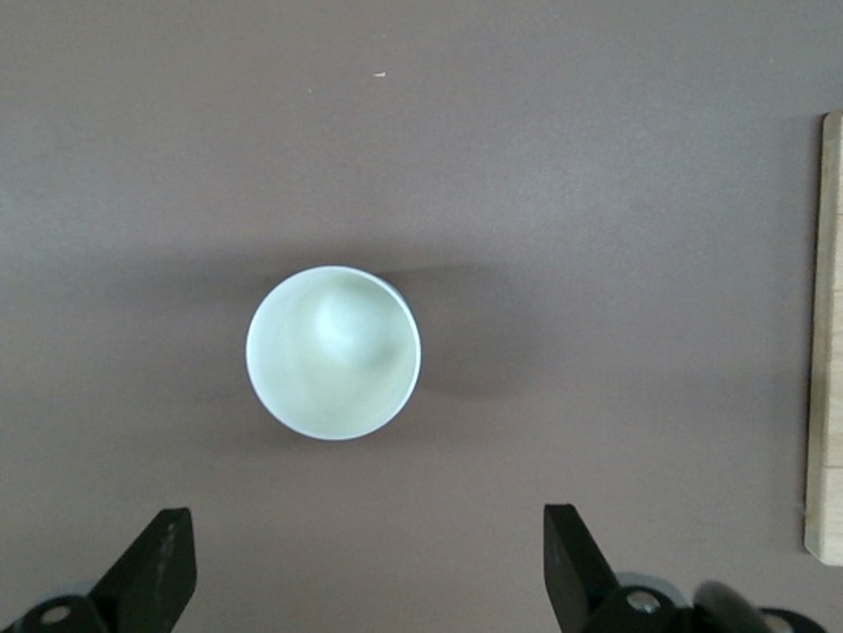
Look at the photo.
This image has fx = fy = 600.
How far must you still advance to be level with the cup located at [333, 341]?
174 mm.
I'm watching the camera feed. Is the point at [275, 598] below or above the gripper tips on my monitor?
Below.
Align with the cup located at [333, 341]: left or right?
Left.
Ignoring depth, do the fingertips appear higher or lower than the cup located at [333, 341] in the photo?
Lower.
